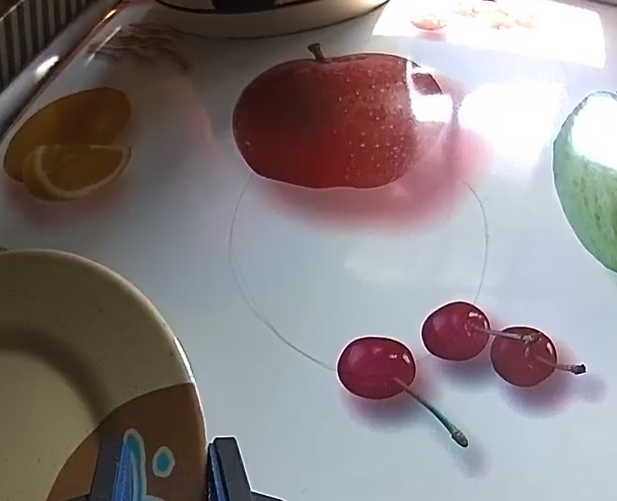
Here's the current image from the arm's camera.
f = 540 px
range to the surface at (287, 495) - 4.9 inches
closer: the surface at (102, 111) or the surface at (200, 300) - The surface at (200, 300)
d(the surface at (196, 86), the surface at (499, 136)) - 5.1 inches
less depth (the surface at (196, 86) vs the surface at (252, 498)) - The surface at (252, 498)
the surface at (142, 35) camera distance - 10.5 inches
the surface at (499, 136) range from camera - 7.3 inches
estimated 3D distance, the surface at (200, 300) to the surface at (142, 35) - 7.1 inches
